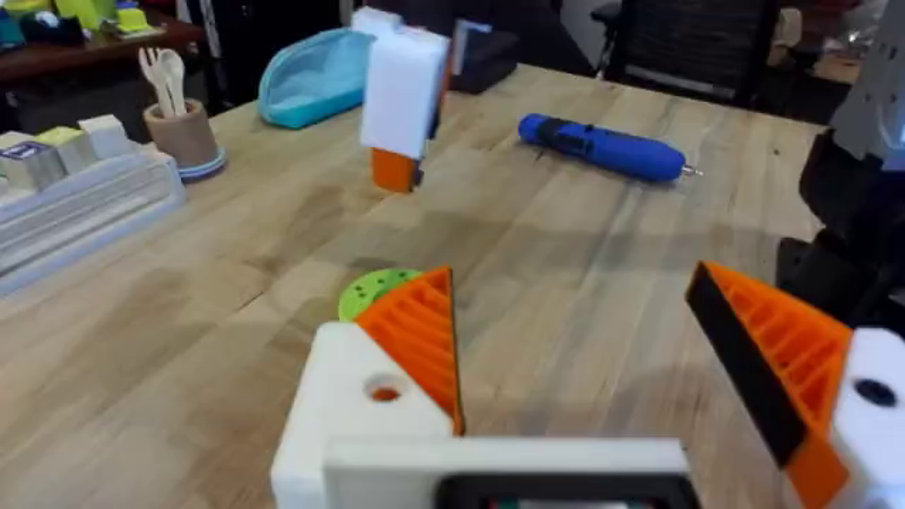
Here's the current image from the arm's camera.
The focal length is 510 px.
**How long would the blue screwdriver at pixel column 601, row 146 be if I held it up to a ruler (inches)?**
9.1 inches

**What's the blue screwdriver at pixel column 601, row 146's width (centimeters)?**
4.6 centimeters

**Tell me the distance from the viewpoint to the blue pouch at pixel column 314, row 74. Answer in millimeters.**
686 millimeters

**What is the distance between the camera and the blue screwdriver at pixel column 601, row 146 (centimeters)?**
61.2 centimeters

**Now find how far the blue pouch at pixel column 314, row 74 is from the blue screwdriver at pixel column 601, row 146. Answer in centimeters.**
38.4 centimeters

